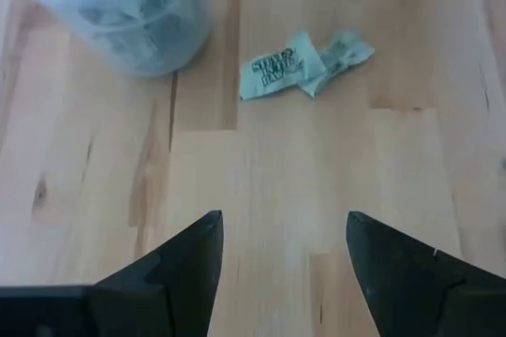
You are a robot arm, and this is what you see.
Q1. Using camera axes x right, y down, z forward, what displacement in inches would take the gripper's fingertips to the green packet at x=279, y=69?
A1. (0.2, -3.5, 3.6)

